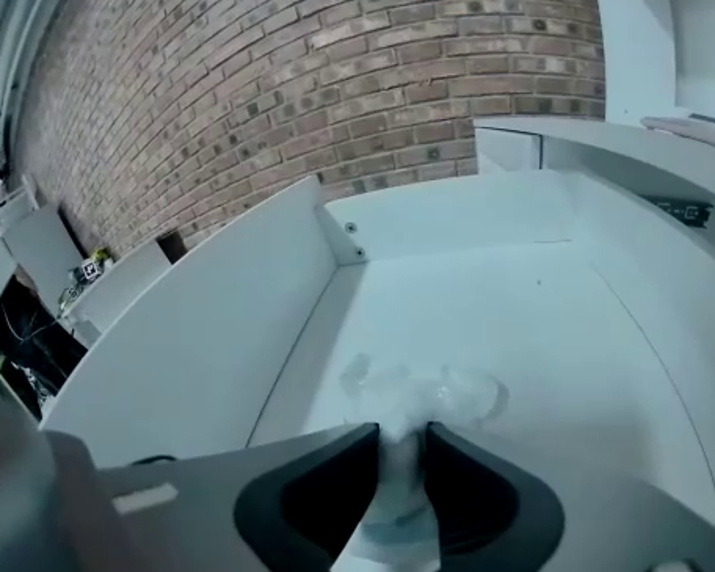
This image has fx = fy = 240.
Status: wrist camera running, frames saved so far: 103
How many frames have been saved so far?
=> So far, 103 frames have been saved.
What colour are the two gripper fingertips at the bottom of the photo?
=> Black
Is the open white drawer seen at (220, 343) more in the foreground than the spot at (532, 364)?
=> nope
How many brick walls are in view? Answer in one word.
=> One
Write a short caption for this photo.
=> Robot gripper over an open drawer
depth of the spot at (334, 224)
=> Roughly 28 cm from the viewpoint.
